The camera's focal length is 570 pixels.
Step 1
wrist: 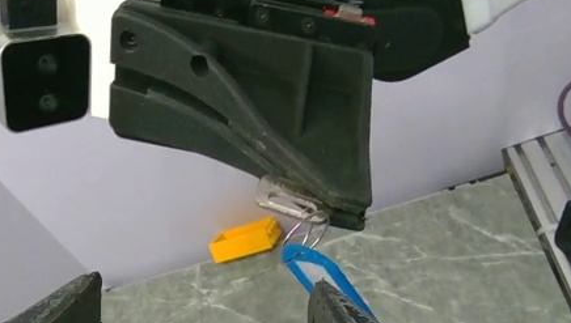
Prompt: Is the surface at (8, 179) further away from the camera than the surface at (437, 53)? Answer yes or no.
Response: yes

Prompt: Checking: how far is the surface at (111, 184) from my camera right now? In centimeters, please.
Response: 86.3

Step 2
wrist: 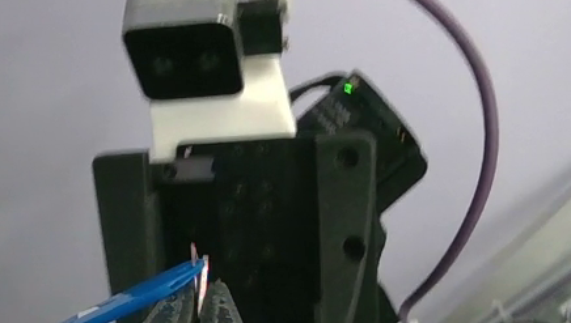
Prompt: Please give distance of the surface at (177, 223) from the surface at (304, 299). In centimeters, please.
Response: 6.0

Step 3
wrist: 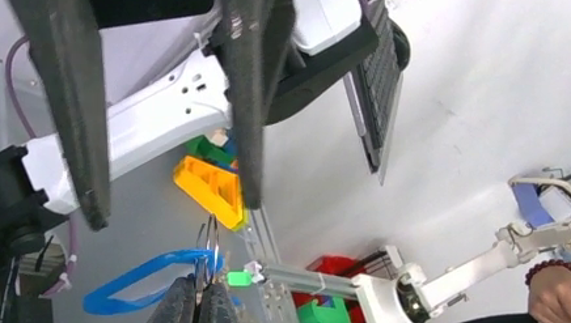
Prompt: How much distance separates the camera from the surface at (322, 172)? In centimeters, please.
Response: 167.2

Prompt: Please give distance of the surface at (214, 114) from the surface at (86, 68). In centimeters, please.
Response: 35.4

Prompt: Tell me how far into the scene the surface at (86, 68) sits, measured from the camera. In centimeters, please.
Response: 13.5

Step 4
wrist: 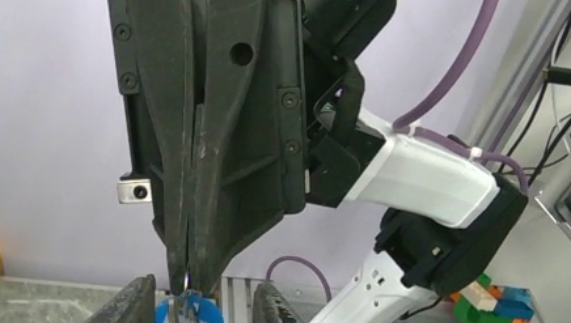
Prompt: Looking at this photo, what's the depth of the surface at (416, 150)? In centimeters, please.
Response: 42.8

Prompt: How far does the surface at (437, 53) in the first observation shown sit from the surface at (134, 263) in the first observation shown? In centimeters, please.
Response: 76.4

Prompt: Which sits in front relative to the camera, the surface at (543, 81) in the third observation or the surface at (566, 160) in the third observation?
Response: surface at (543, 81) in the third observation

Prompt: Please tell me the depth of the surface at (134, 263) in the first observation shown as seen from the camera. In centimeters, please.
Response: 96.9

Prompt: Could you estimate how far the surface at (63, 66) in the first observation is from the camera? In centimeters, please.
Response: 24.4

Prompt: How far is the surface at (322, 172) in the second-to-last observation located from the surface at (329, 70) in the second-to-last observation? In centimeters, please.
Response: 120.7

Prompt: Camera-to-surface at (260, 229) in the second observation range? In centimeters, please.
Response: 22.3

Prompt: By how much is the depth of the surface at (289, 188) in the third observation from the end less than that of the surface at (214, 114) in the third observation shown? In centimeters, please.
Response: 26.6

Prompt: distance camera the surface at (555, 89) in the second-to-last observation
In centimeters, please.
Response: 168.0

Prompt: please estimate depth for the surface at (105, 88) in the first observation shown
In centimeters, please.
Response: 25.6

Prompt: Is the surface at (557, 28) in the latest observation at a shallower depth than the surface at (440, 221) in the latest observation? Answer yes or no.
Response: no

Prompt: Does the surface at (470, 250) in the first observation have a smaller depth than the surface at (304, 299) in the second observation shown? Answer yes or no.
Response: no

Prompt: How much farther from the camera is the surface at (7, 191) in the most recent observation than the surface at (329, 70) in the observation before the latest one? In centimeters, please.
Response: 29.1

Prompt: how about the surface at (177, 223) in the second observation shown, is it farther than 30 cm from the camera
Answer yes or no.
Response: no

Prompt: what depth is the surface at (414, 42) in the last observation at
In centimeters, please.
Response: 74.8

